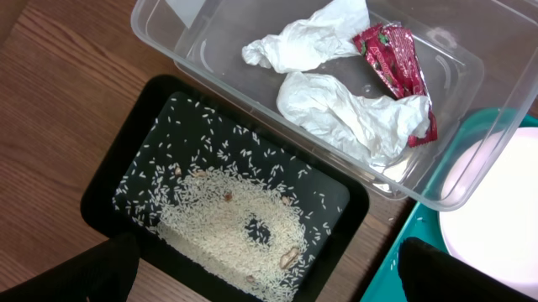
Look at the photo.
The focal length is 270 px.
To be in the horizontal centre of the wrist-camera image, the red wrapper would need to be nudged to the left.
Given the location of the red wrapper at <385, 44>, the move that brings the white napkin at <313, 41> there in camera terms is 7.4 cm to the right, 0.6 cm down and 0.8 cm back.
